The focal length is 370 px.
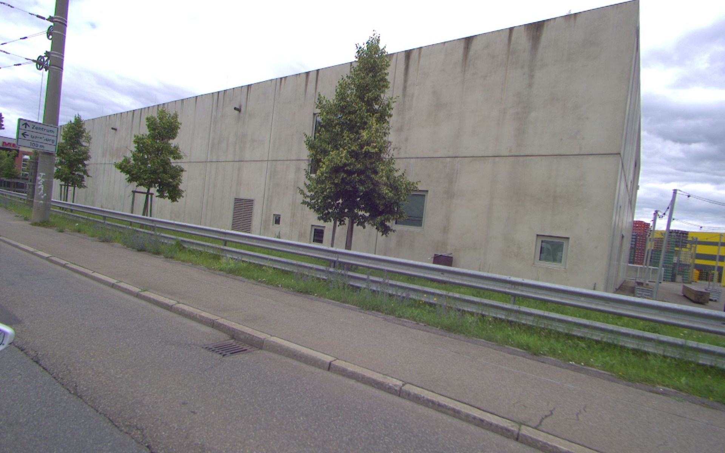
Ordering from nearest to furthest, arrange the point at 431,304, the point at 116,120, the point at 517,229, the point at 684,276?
the point at 431,304, the point at 517,229, the point at 116,120, the point at 684,276

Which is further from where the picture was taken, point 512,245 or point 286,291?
point 512,245

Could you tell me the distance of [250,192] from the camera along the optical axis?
58.7 ft

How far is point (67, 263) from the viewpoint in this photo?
323 inches

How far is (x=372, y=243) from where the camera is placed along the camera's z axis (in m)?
13.5

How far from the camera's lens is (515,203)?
10558mm

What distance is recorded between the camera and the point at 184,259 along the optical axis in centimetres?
993

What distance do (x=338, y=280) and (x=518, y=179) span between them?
19.8 feet

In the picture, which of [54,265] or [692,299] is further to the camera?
[692,299]

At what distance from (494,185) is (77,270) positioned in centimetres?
1047

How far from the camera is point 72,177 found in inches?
852

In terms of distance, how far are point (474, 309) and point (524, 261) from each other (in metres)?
4.42

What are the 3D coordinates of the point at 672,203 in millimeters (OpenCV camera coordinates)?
(7924, -824, 9586)

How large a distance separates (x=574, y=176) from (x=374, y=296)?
20.8 feet

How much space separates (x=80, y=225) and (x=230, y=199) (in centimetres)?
643

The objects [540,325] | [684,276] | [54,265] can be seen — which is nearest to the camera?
[540,325]

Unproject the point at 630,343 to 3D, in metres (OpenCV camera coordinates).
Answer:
(3.89, 1.50, 5.43)

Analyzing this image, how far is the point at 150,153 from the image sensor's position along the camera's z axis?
15.6 m

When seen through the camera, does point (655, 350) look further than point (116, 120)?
No

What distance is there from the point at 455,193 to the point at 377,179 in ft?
11.7

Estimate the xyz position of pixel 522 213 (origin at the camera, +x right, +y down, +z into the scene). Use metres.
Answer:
(4.42, -0.63, 10.43)

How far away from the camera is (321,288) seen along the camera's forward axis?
301 inches

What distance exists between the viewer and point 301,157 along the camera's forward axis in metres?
15.8
